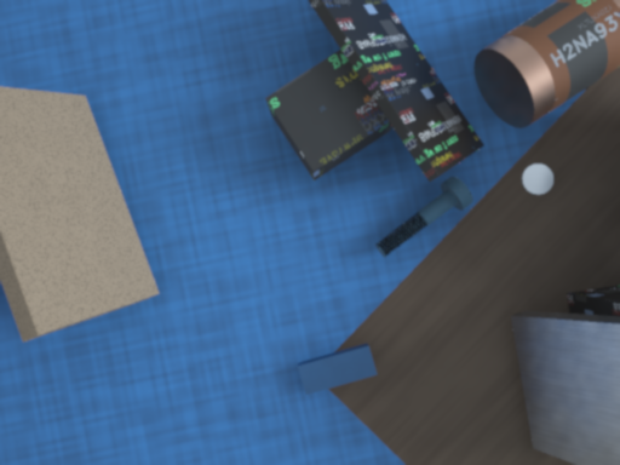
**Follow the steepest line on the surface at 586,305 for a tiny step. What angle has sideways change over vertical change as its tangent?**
0°

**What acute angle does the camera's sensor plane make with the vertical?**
88°

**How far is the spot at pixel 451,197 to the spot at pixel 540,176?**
70 mm

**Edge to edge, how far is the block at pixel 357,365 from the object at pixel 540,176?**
153 mm

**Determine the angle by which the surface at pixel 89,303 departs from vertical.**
31°

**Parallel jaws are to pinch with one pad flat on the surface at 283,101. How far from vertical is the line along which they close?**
0°

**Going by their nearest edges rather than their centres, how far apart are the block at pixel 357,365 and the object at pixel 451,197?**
60 mm

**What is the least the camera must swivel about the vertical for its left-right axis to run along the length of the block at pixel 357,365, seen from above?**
16°

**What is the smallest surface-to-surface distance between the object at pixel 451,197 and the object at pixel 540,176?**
41 mm

